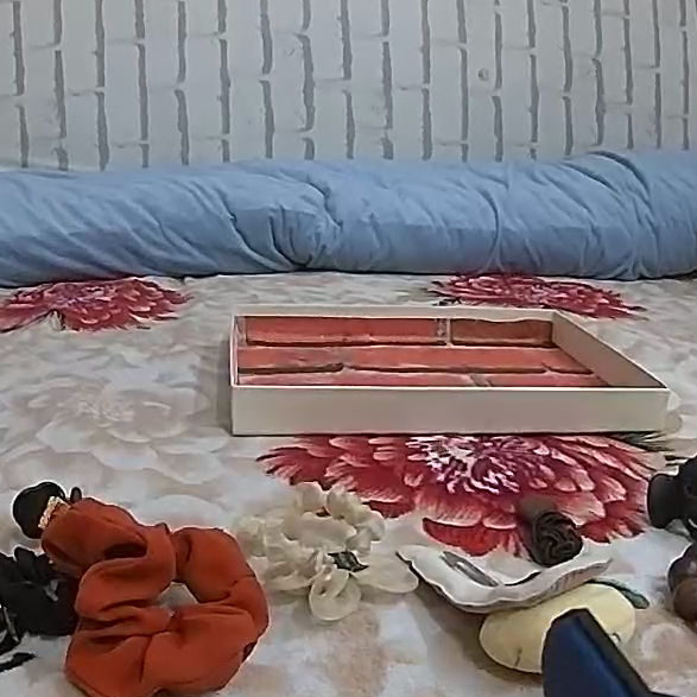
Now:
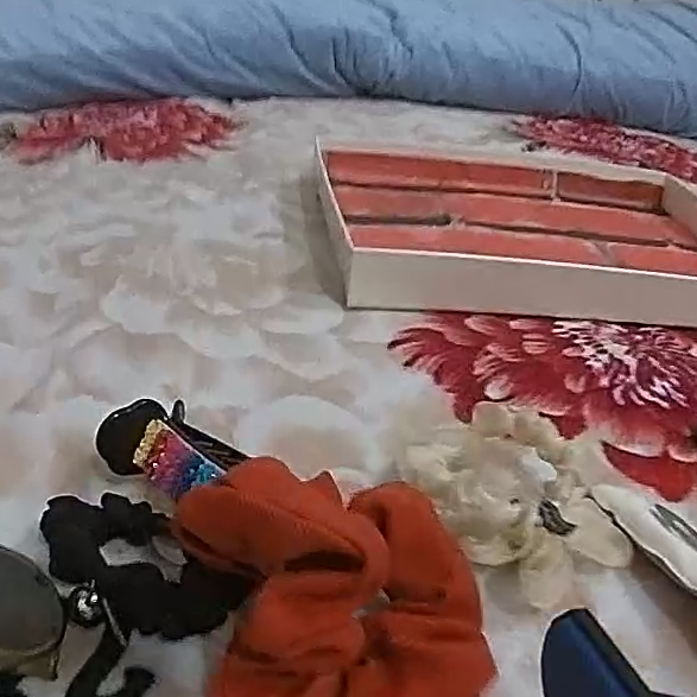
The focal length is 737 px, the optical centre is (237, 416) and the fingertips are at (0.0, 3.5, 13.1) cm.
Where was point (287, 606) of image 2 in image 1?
[99, 581]
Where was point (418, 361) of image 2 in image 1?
[279, 469]
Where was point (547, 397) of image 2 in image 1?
[384, 490]
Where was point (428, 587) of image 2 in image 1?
[219, 590]
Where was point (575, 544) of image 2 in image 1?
[364, 578]
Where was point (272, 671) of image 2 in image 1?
[99, 637]
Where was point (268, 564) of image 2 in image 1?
[93, 558]
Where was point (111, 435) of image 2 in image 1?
[22, 507]
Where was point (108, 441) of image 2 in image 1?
[21, 511]
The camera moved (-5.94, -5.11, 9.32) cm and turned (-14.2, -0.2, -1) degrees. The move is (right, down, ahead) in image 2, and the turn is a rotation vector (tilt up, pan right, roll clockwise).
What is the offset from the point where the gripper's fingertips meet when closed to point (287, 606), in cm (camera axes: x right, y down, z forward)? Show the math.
In image 1: (99, 581)
Lens distortion: small
Corrected for the turn = (99, 581) rotated by (14.2, 0.2, 1) degrees = (104, 393)
Shift in y = 393 - 606 = -213 px
Pixels from centre = 393 - 416 = -23 px
Depth = (focal length × move down - pixels from centre × move ahead) / shift = (737 × (-5.11) - (-23) × 9.32) / (-213) = (-3766.07 - (-214.36)) / (-213) = -3551.71 / (-213) = 16.7 cm
Right of the camera = (x - centre x) × depth / focal length = (287 - 237) × 16.7 / 737 = 1.1 cm
Down from the camera = (y - centre y) × depth / focal length = (606 - 416) × 16.7 / 737 = 4.3 cm
Offset = (right, down, depth) - fingertips = (1.1, 4.3, 16.7) - (0.0, 3.5, 13.1) = (1.1, 0.8, 3.6) cm
Would the fingertips close on that exact spot? no
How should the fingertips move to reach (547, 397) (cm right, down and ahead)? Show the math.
In image 1: (384, 490)
Lens distortion: too large to triangulate
Depth by eye ≈ 32.7 cm
Right of the camera ≈ 14.7 cm
Down from the camera ≈ -0.9 cm
Offset = (right, down, depth) - fingertips = (14.7, -0.9, 32.7) - (0.0, 3.5, 13.1) = (14.7, -4.4, 19.6) cm
Would the fingertips close on that exact spot? no
